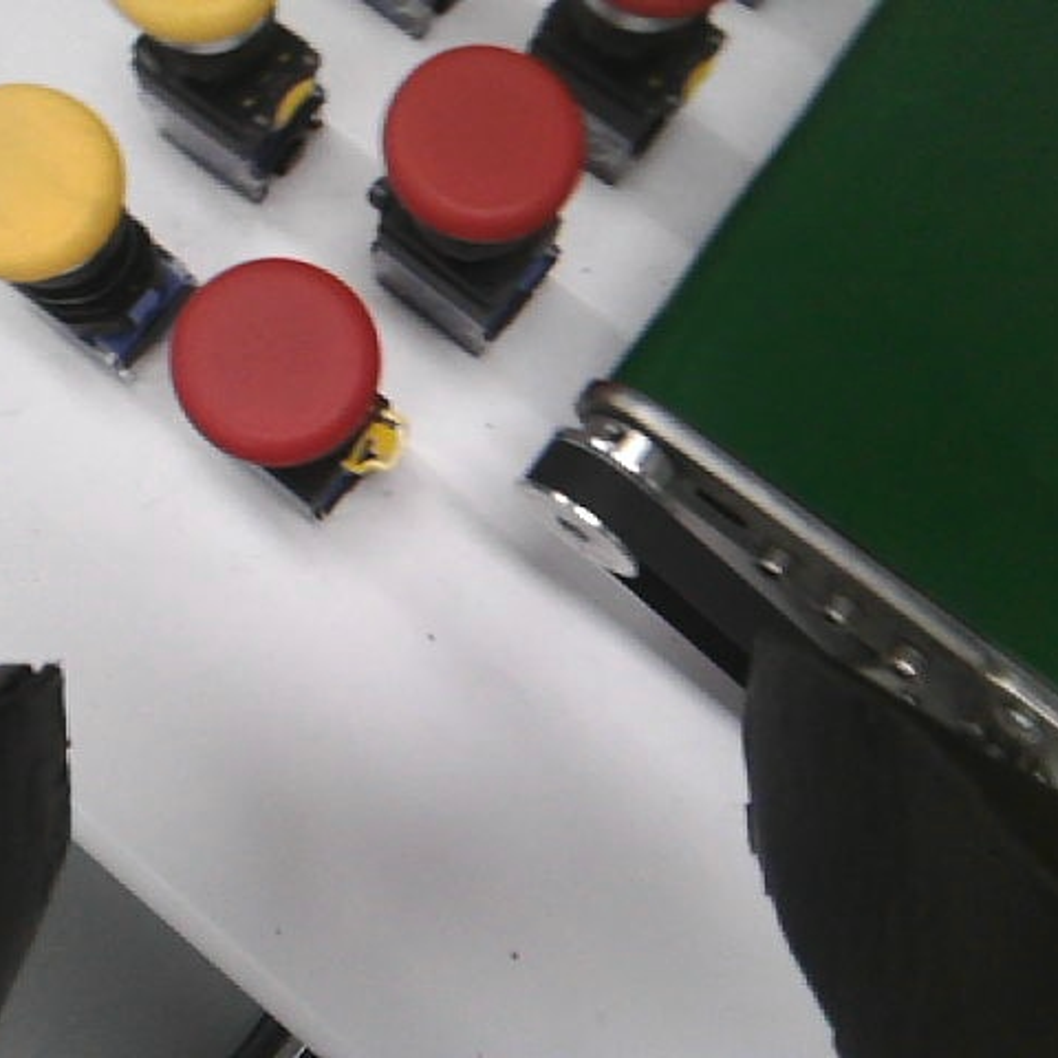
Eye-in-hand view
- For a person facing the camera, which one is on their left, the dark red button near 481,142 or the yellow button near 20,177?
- the dark red button
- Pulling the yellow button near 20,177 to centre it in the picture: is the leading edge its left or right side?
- right
